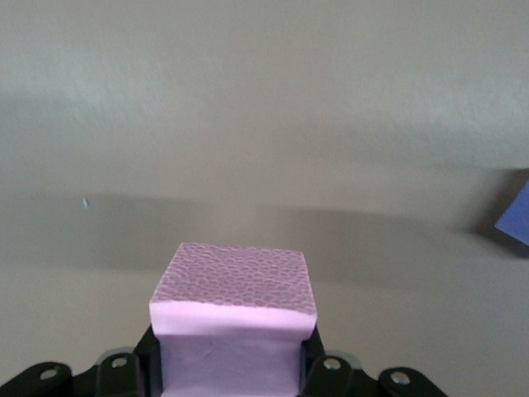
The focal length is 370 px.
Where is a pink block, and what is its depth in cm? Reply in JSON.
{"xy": [233, 311], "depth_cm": 12.4}
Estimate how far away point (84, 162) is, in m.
0.31
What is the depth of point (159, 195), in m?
0.32
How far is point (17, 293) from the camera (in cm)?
34.0
